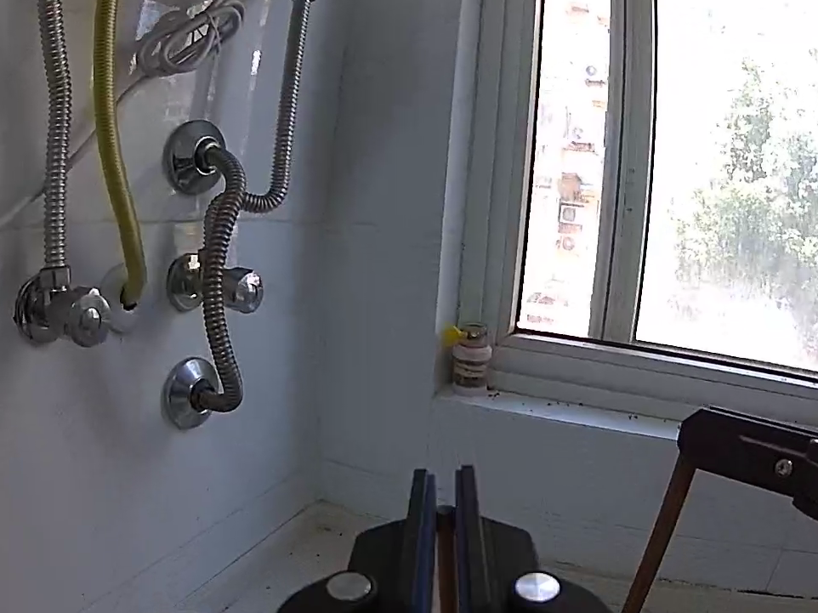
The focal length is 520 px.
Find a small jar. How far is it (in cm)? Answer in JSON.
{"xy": [469, 353], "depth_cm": 58.8}
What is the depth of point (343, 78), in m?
0.547
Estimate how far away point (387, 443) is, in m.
0.625
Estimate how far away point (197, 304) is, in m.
0.415
